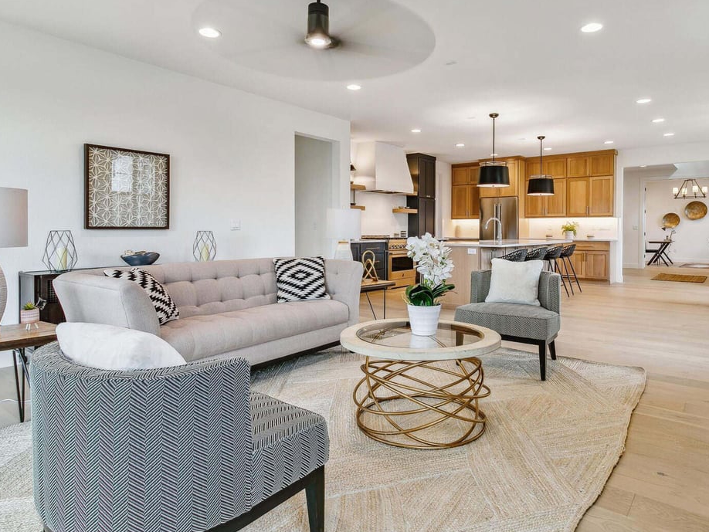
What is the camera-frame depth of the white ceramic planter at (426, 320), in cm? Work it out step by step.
Opposite edges: (406, 309), (441, 309)
Real span parallel to the image plane ≈ 18.6 cm
Span in the image = 441 - 406 = 35 px
Focal length ≈ 470 px
Depth = focal length * real span / span in the image = 470 * 18.6 / 35 = 249.8 cm
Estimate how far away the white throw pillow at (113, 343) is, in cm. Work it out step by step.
Opposite edges: (58, 343), (182, 356)
Real span parallel to the image plane ≈ 34.0 cm
Span in the image = sqrt((182 - 58)^2 + (356 - 343)^2) = 125 px
Depth = focal length * real span / span in the image = 470 * 34.0 / 125 = 127.8 cm
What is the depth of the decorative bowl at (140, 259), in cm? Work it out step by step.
Opposite edges: (120, 257), (160, 256)
Real span parallel to the image plane ≈ 33.9 cm
Span in the image = sqrt((160 - 120)^2 + (257 - 256)^2) = 40 px
Depth = focal length * real span / span in the image = 470 * 33.9 / 40 = 398.3 cm
